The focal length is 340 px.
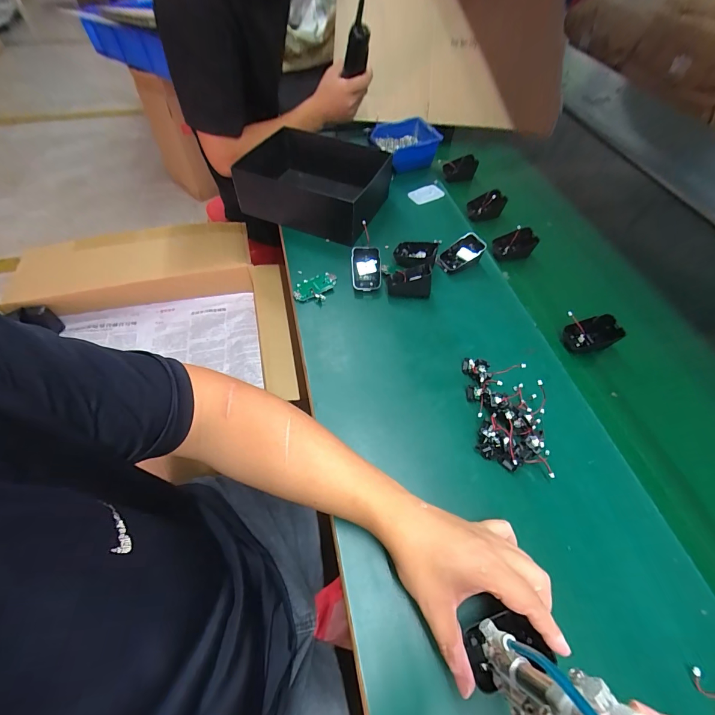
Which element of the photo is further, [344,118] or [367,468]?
[344,118]

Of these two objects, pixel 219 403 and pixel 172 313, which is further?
pixel 172 313

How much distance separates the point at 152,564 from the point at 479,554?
26.9cm

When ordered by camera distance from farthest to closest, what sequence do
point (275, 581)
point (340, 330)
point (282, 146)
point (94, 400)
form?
point (282, 146) > point (340, 330) > point (275, 581) > point (94, 400)

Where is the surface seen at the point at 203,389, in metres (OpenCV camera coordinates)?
(-0.152, 0.032, 0.340)

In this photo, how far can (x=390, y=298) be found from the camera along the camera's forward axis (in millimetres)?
539

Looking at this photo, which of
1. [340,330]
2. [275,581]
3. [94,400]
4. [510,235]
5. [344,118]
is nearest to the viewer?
[94,400]

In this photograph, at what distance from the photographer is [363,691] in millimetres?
299

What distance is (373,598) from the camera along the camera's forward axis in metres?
0.331

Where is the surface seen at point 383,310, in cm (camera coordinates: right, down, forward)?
(4.0, -7.3, 53.3)

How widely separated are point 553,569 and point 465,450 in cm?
13.8

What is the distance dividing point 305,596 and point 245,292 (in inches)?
23.77

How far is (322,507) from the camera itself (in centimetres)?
33.4

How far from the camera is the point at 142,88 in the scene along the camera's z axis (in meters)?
1.187

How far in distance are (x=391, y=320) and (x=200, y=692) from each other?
444 mm

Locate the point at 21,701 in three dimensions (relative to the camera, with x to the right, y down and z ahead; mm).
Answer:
(-172, 176, 176)

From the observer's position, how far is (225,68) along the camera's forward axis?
0.535 metres

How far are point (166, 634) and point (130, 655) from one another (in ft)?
0.114

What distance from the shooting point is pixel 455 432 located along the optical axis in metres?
0.422

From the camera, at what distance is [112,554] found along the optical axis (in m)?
0.250

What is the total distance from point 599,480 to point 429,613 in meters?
0.253

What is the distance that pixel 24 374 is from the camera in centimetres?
22.1

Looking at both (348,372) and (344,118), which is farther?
(344,118)
